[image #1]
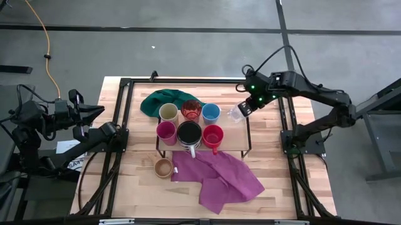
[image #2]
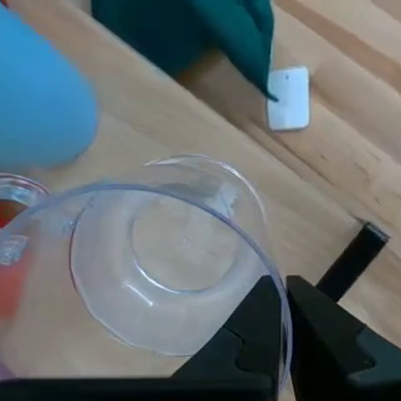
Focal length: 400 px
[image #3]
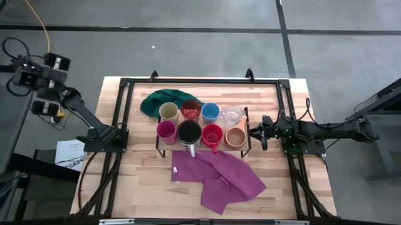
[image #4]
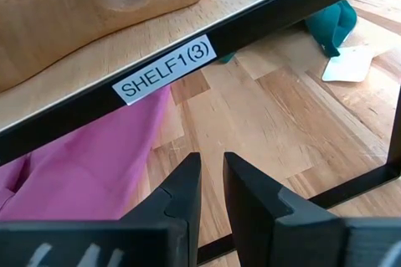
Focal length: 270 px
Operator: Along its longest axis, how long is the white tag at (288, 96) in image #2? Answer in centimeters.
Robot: I'd guess 5.3 cm.
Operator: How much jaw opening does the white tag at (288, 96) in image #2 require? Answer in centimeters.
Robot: roughly 3.4 cm
